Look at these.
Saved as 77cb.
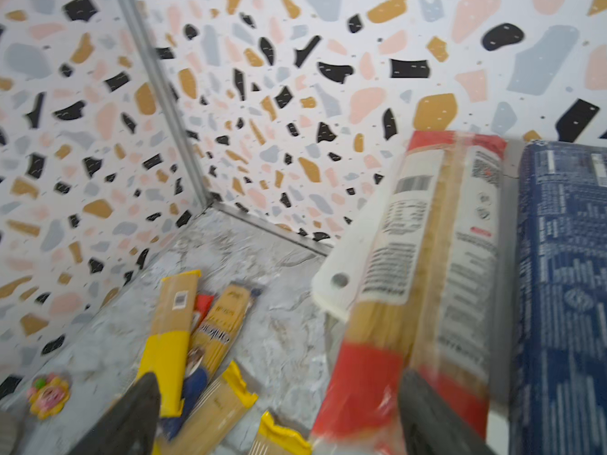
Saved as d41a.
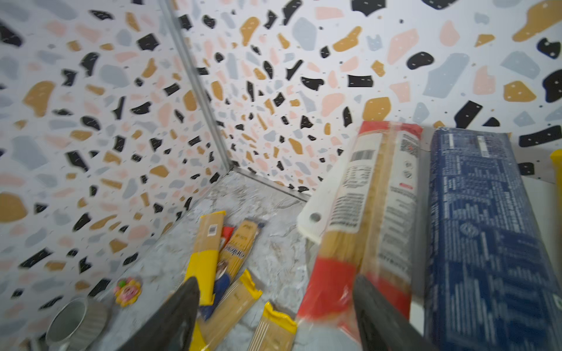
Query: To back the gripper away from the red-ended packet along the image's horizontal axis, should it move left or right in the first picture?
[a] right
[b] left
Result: b
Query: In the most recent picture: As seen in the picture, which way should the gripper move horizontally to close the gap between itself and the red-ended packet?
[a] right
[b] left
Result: a
